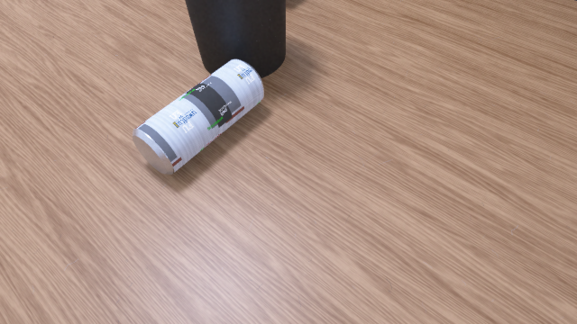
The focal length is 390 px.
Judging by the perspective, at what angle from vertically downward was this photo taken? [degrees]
38
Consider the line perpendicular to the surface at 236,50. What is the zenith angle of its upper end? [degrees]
88
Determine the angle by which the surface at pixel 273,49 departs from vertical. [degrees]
2
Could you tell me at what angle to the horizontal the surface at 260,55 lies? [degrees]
88
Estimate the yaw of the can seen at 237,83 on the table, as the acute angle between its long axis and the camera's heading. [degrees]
41
